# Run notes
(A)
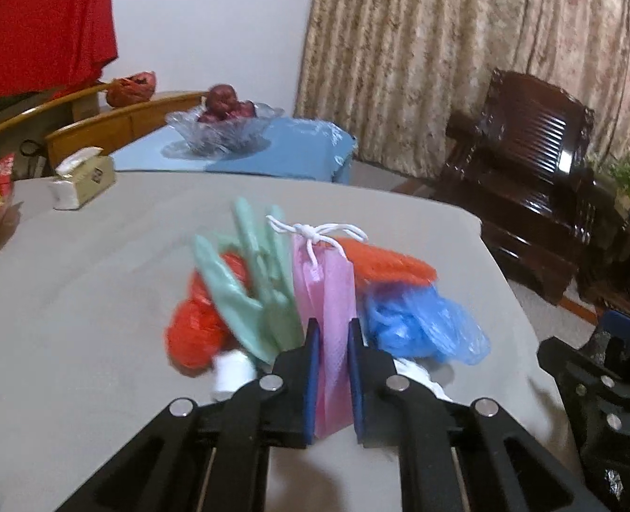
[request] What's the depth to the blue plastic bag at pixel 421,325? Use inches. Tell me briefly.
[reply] 7.3 inches from the camera.
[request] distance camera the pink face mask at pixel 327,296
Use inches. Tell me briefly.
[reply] Around 4.6 inches.
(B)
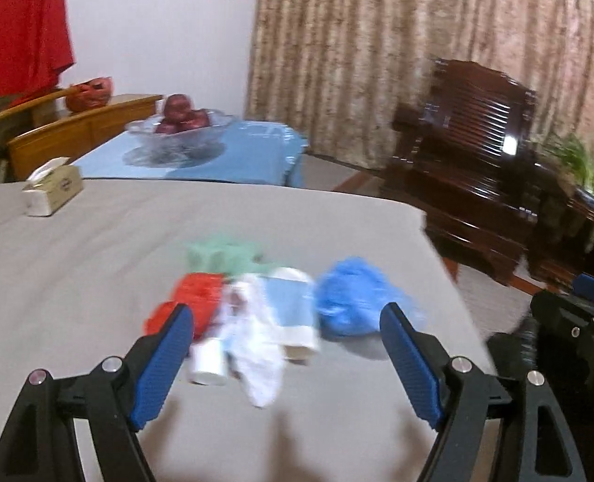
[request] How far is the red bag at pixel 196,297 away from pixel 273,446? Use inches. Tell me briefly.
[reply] roughly 5.2 inches
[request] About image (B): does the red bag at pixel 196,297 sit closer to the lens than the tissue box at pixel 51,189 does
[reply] yes
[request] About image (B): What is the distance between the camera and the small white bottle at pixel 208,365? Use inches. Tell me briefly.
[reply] Looks like 8.0 inches.
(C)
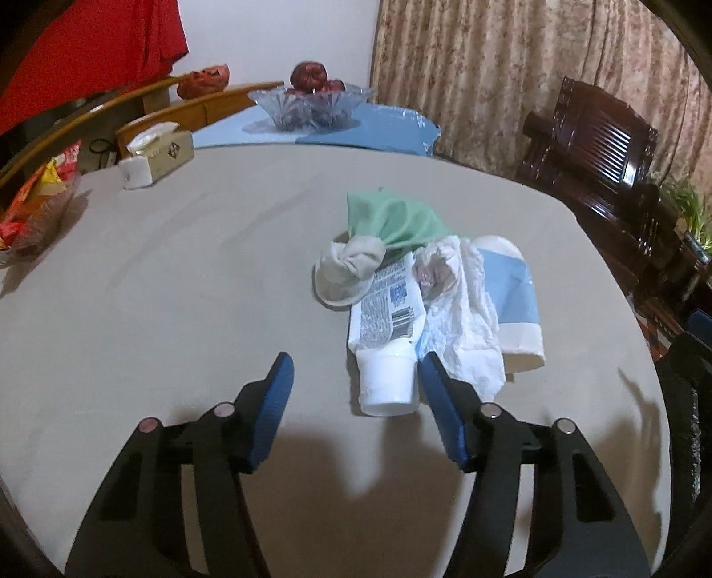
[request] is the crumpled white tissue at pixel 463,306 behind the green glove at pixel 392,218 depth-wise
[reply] no
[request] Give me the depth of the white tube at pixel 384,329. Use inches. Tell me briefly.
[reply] The white tube at pixel 384,329 sits about 5.7 inches away.
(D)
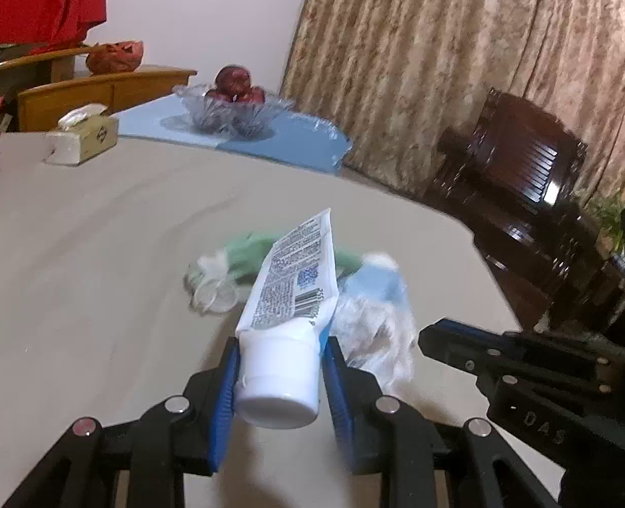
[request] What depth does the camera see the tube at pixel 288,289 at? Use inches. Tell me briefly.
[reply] The tube at pixel 288,289 sits about 5.3 inches away.
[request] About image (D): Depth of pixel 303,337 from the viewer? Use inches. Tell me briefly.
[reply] The depth is 4.0 inches.
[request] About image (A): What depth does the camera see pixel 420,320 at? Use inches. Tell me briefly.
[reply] It's roughly 7.3 inches from the lens.
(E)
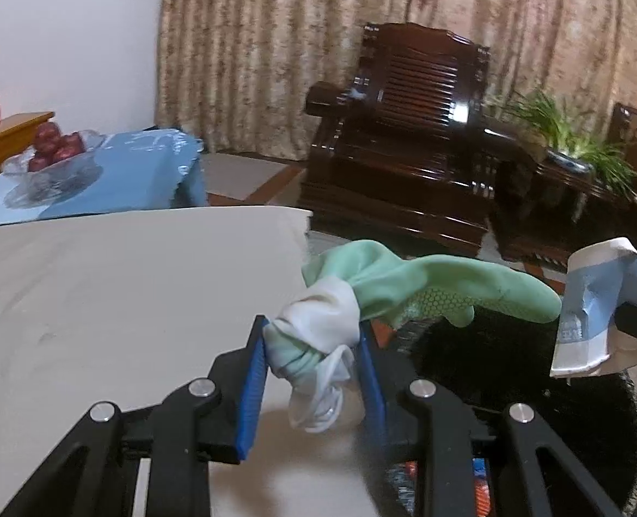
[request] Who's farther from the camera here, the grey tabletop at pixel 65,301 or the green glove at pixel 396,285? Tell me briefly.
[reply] The grey tabletop is more distant.
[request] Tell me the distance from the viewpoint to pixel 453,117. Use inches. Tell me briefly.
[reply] It's 61.3 inches away.
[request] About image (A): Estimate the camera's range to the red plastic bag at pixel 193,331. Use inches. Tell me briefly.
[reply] Its depth is about 6.9 inches.
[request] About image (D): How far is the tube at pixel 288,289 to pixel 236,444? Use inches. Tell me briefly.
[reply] They're about 4.0 inches apart.
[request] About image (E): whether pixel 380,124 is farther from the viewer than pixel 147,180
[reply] yes
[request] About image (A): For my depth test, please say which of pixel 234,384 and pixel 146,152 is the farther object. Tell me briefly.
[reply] pixel 146,152
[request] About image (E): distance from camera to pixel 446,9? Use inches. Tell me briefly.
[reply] The camera is 55.0 inches from pixel 446,9.
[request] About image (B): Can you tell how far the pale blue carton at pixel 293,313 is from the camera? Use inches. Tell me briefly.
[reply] Its depth is about 9.6 inches.
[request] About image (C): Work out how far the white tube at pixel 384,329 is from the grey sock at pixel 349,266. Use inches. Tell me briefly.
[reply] Just about 1.5 inches.
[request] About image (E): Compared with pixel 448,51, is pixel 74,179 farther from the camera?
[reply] no
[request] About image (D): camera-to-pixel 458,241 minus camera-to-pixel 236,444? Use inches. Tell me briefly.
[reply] by 13.1 inches
